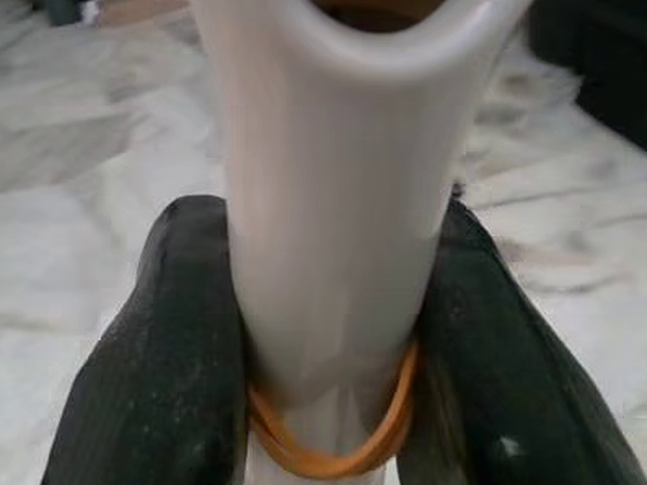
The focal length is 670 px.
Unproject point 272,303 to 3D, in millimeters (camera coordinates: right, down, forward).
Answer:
(-5, 6, 66)

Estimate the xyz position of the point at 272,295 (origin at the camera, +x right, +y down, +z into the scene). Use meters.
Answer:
(-0.005, 0.005, 0.066)

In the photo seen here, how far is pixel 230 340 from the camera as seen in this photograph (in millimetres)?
63

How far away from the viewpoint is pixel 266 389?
0.235 feet

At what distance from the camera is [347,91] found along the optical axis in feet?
0.23

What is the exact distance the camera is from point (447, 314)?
72 millimetres

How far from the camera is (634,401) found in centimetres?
96.4

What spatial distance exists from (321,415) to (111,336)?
27 millimetres

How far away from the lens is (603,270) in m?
1.12

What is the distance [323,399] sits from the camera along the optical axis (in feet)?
0.24

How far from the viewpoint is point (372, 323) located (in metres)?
0.07

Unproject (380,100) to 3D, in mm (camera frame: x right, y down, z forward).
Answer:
(6, -15, 69)

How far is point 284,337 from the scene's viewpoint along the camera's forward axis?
6.8cm
